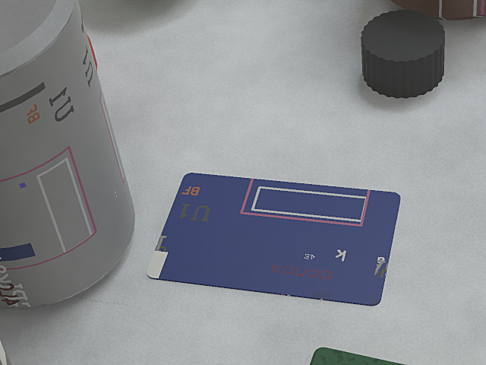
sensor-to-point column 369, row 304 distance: 0.370 meters
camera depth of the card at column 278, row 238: 0.396 meters
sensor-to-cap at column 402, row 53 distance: 0.432 meters
